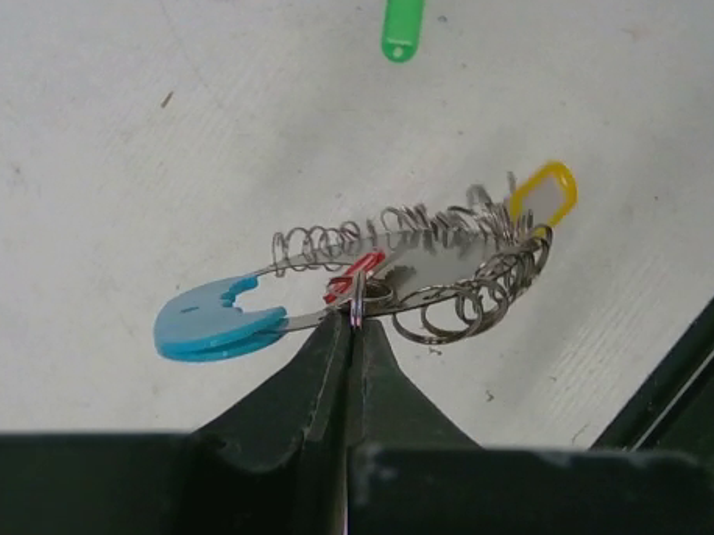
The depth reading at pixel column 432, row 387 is thirty-eight centimetres.
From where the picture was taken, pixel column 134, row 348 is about forty-two centimetres away.
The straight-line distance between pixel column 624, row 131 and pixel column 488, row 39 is ten centimetres.
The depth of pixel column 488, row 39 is thirty-six centimetres.
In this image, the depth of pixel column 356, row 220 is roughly thirty-eight centimetres.
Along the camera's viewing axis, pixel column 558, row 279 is thirty-six centimetres out.
